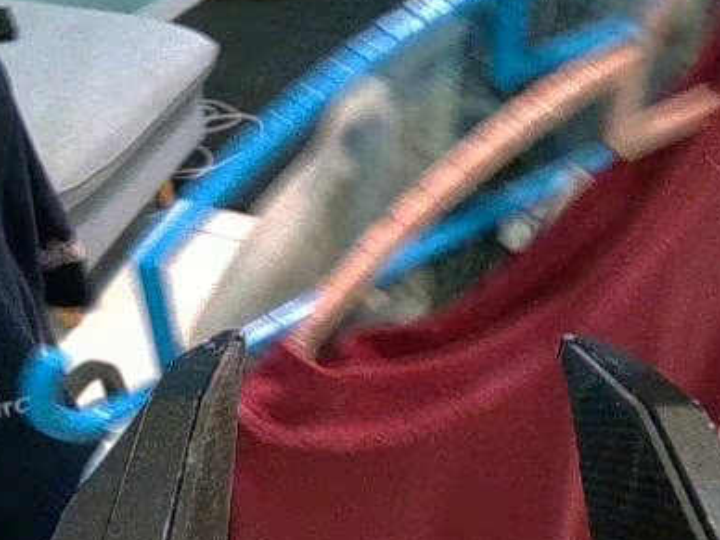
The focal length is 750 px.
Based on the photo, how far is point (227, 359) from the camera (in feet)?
0.310

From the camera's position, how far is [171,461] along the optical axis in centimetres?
8.0

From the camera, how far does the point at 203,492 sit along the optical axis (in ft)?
0.260

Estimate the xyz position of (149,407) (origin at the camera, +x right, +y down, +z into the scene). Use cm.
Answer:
(-2.5, 1.6, 8.8)

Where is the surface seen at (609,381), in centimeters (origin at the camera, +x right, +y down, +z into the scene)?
(3.1, 1.4, 9.5)

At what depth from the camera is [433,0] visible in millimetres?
181

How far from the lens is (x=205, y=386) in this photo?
8.8 cm

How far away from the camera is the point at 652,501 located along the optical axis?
8.2cm

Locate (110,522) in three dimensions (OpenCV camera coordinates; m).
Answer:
(-0.025, 0.025, 0.073)

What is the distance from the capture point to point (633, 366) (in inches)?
3.82

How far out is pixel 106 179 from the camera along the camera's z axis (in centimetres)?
99.2

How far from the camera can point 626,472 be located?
0.292ft
